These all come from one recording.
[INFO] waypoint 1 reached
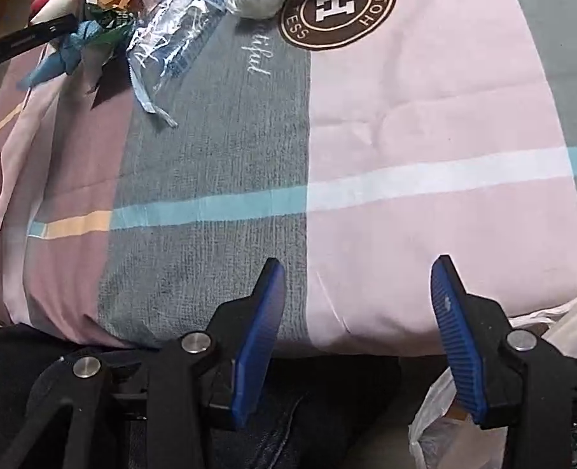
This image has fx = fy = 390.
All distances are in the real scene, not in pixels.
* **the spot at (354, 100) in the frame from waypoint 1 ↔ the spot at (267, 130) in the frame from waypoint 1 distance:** 52 mm
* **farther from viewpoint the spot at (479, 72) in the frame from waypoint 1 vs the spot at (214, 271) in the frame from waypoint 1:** The spot at (214, 271) in the frame from waypoint 1
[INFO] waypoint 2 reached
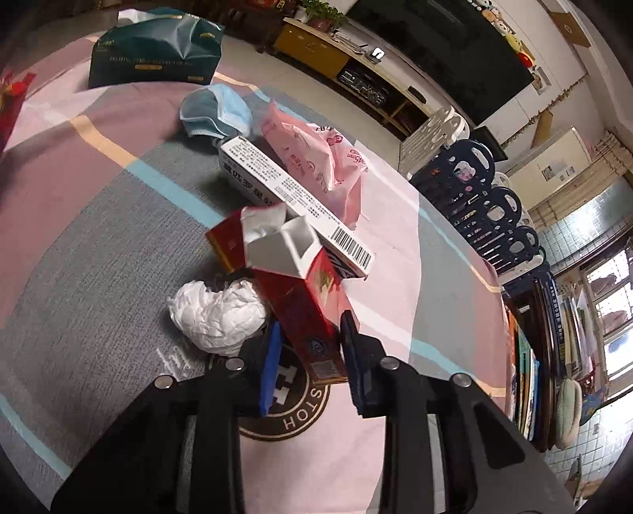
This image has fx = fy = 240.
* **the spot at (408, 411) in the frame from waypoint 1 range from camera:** 551 mm
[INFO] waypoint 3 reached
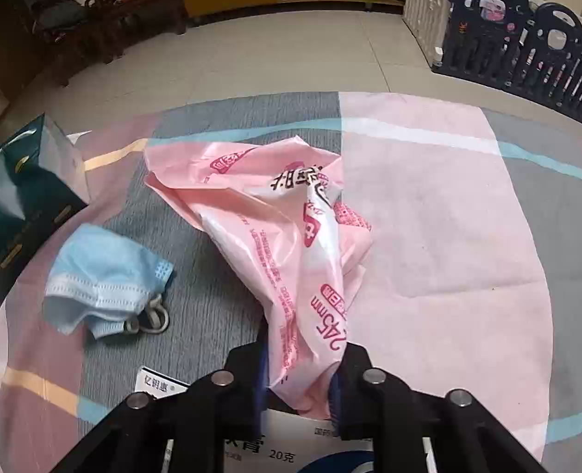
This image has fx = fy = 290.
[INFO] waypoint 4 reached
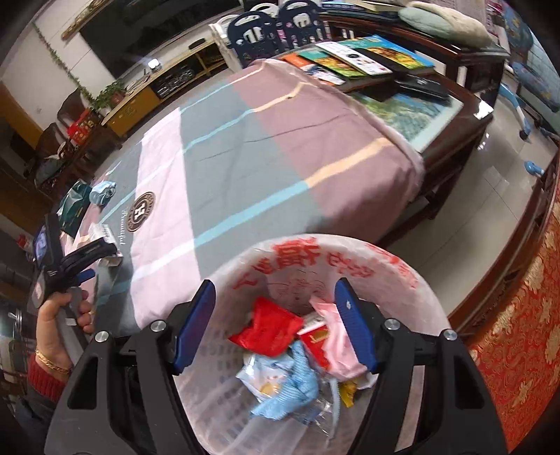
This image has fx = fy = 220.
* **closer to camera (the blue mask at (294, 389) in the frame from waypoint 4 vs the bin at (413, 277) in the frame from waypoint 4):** The bin
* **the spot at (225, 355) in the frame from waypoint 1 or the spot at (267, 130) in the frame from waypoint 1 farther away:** The spot at (267, 130) in the frame from waypoint 1
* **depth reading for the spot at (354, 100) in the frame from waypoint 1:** 196 mm
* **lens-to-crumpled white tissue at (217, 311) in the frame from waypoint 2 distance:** 101 mm
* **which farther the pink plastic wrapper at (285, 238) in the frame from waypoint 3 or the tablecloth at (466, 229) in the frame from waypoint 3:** The tablecloth
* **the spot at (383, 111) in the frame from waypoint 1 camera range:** 187 mm
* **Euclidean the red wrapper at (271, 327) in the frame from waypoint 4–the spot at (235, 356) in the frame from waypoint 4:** 78 mm
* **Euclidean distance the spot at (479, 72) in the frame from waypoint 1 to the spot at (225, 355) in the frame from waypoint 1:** 175 mm
